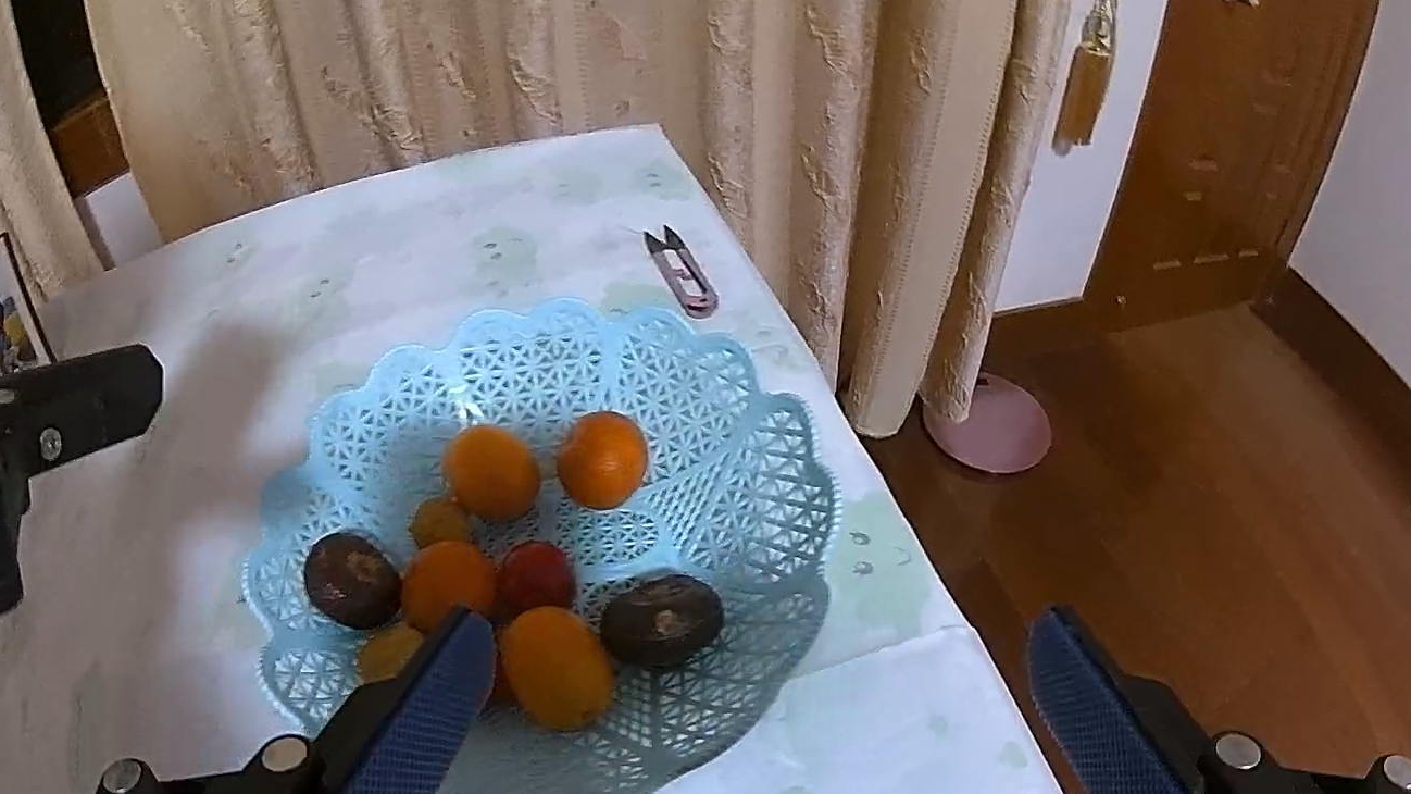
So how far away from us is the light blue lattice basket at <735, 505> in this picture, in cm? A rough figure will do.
25 cm
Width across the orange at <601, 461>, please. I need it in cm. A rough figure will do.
3 cm
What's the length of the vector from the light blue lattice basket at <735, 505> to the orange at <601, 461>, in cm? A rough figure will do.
5 cm
